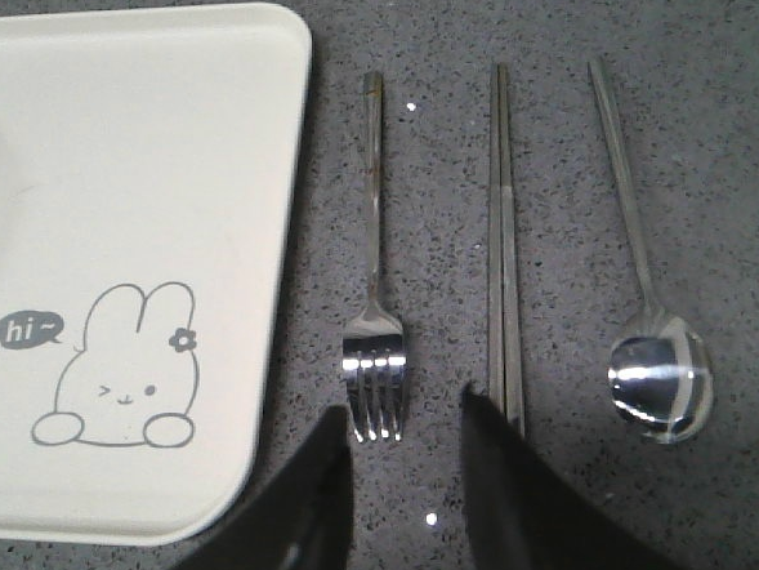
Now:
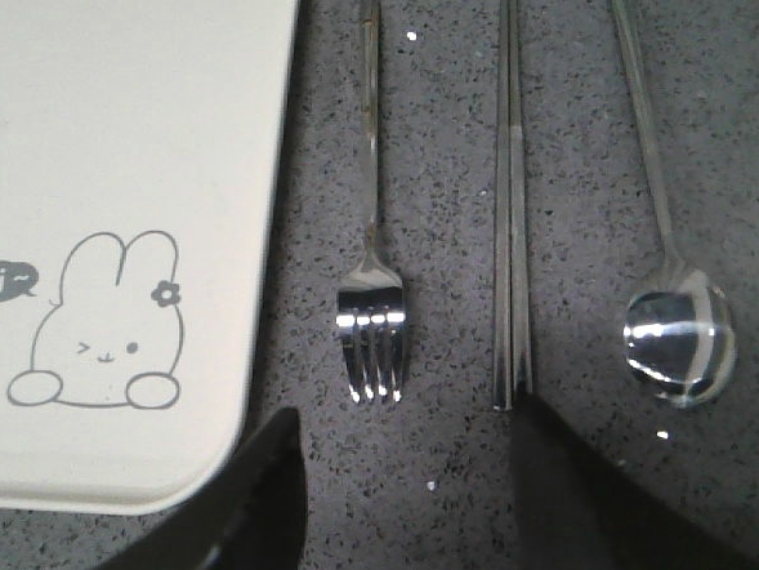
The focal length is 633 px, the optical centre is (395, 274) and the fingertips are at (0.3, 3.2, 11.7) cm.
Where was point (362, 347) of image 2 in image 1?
[366, 389]
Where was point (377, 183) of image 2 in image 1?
[379, 237]
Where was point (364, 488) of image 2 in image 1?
[367, 521]
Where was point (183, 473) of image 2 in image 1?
[197, 507]
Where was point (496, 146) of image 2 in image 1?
[489, 204]
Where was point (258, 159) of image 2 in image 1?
[270, 216]
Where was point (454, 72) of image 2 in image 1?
[449, 139]
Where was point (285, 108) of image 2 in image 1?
[296, 169]
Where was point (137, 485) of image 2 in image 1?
[153, 518]
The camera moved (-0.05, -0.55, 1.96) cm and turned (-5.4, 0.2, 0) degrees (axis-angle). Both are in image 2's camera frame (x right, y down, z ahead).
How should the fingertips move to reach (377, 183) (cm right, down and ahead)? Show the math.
Same point in image 1: (379, 237)
Lens distortion: small
With the camera's turn undone = (379, 237) rotated by (5.4, -0.2, 0) degrees = (377, 177)
Disparity in y = 177 - 183 = -6 px, too small to triangulate
Depth by eye ≈ 25.5 cm
Right of the camera = (x - centre x) * depth / focal length = (377 - 395) * 25.5 / 633 = -0.7 cm
Down from the camera = (y - centre y) * depth / focal length = (183 - 274) * 25.5 / 633 = -3.7 cm
From the fingertips = (right, down, depth) - fingertips = (-0.7, -3.7, 25.5) - (0.3, 3.2, 11.7) = (-1.0, -6.9, 13.8) cm
Between the fingers? no
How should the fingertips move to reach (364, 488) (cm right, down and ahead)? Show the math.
Same point in image 1: (367, 521)
Lens distortion: small
With the camera's turn undone = (367, 521) rotated by (5.4, -0.2, 0) degrees = (366, 455)
Disparity in y = 455 - 488 = -33 px
Pixels from centre = 455 - 274 = 181 px
Depth = (focal length * move down - pixels from centre * move ahead) / disparity = (633 * (-0.55) - 181 * 1.96) / (-33) = (-348.15 - 354.76) / (-33) = -702.91 / (-33) = 21.3 cm
Right of the camera = (x - centre x) * depth / focal length = (364 - 395) * 21.3 / 633 = -1.0 cm
Down from the camera = (y - centre y) * depth / focal length = (488 - 274) * 21.3 / 633 = 7.2 cm
From the fingertips = (right, down, depth) - fingertips = (-1.0, 7.2, 21.3) - (0.3, 3.2, 11.7) = (-1.3, 4.0, 9.6) cm
Between the fingers? no
